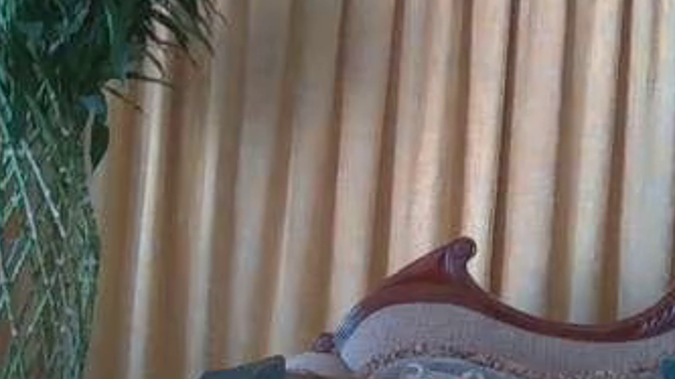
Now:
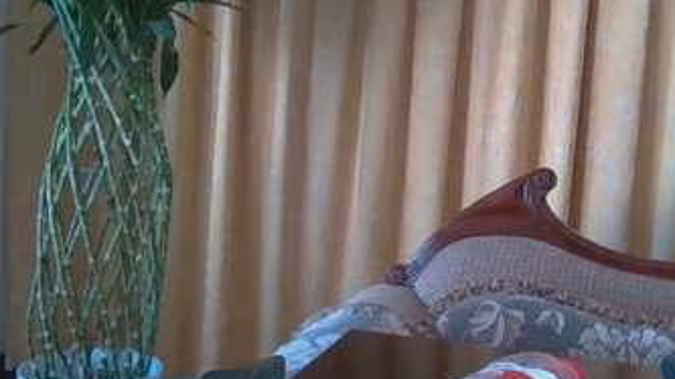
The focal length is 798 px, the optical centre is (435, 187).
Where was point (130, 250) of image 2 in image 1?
[55, 322]
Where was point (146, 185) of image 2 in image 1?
[74, 257]
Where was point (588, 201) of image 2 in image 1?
[508, 270]
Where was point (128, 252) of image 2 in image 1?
[53, 324]
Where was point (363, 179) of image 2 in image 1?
[291, 252]
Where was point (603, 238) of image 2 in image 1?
[522, 304]
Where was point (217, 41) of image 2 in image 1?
[148, 117]
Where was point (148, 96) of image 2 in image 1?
[78, 169]
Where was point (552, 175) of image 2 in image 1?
[472, 243]
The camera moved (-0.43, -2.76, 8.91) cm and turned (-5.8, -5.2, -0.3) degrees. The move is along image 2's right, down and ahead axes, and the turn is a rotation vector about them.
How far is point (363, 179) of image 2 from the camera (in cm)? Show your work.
Same point in image 1: (291, 252)
Lens distortion: small
Corrected for the turn = (291, 252) rotated by (5.8, 5.2, 0.3) degrees = (365, 170)
Shift in y = 170 − 179 = -9 px, too small to triangulate
Depth by eye ≈ 244.2 cm
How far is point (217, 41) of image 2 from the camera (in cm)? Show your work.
Same point in image 1: (148, 117)
Lens distortion: small
Corrected for the turn = (148, 117) rotated by (5.8, 5.2, 0.3) degrees = (225, 36)
Shift in x = 225 − 217 = 8 px, too small to triangulate
Depth by eye ≈ 245.6 cm
